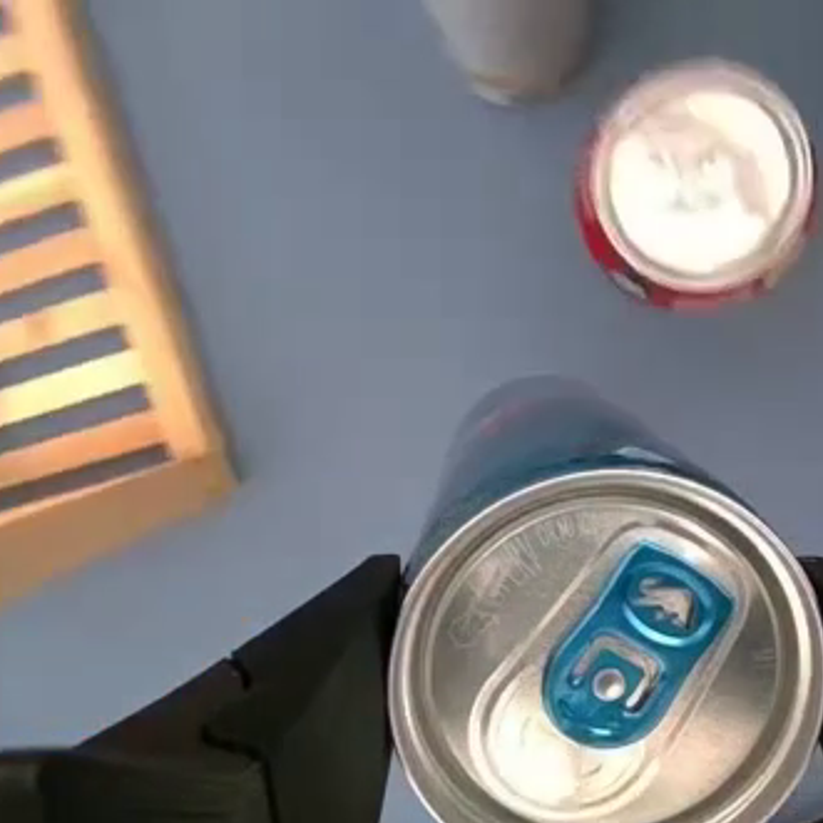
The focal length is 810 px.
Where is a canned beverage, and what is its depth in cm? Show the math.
Pixel: (605, 675)
Endpoints: (409, 578), (817, 730)
Apparent size = sqrt((817 - 409)^2 + (730 - 578)^2) = 435 px
Real size ≈ 5.1 cm
Depth = focal length * real size / apparent size = 810 * 5.1 / 435 = 9.5 cm
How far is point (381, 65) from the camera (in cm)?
31.8
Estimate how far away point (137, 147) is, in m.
0.332
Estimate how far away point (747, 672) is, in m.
0.094
